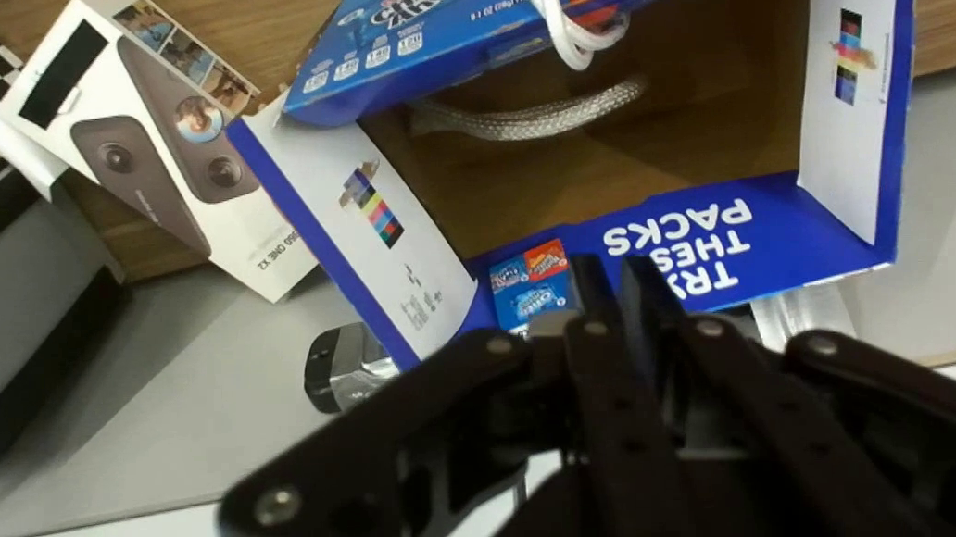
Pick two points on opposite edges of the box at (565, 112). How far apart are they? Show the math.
Actual size ~ 25.9 cm
Opposite edges: (254, 169), (911, 49)
Size in pixels = sqrt((911 - 254)**2 + (169 - 49)**2) = 668 px
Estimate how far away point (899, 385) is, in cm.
10.9
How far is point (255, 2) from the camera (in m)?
0.47
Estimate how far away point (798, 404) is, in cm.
9.7
